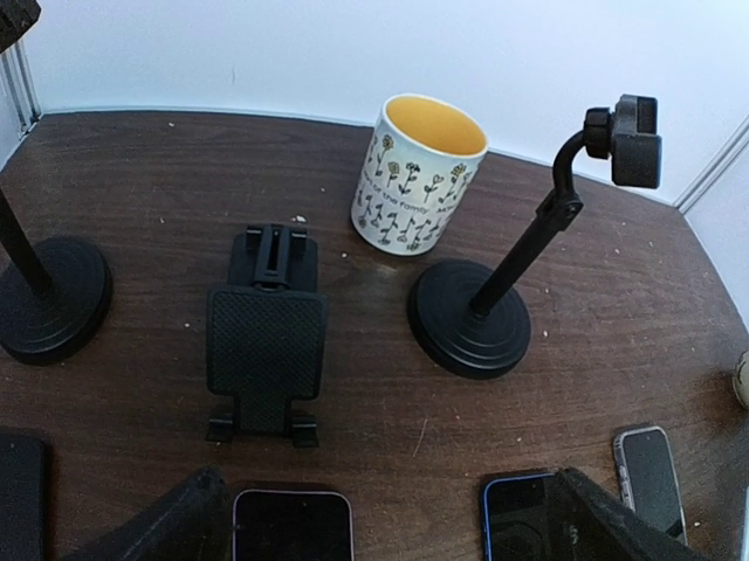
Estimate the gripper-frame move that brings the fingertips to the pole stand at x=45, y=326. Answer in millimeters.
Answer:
246 to the left; 22 down; 115 forward
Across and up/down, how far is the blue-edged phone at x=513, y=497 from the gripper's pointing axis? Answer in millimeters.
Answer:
89 to the right; 148 down
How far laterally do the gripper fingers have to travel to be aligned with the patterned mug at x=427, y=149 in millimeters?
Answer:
26 to the right
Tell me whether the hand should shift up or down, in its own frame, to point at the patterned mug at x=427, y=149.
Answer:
up
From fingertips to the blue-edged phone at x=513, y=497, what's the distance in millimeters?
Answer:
200
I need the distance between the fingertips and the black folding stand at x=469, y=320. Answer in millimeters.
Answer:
231
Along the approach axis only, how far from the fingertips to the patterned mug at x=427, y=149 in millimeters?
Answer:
212
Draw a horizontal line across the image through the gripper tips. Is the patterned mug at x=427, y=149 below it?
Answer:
no
